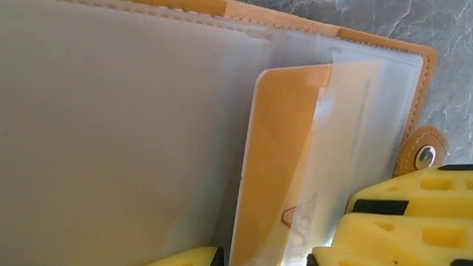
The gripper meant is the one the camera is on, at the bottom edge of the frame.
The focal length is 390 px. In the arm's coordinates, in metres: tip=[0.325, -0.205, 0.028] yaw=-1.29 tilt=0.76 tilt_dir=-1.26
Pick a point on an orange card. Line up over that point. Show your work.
Orange card: at (275, 180)
Going straight down, the gripper lands at: (254, 256)
Error right in the image ≈ 0.007 m
Error up in the image ≈ 0.019 m
Image right, in the arm's axes = (cos(yaw), sin(yaw)) = (cos(-1.29), sin(-1.29)) = (0.277, -0.961)
Image up, in the arm's axes = (-sin(yaw), cos(yaw)) = (0.961, 0.277)
Move = error right · image right + error up · image up = 0.007 · (0.277, -0.961) + 0.019 · (0.961, 0.277) = (0.020, -0.001) m
Target = tip + move = (0.325, -0.205) + (0.020, -0.001) = (0.345, -0.206) m
Distance to move = √(0.020² + (-0.001)²) = 0.02002 m
Lined up already (within 0.02 m)? 0.02002 ≥ 0.02, so no
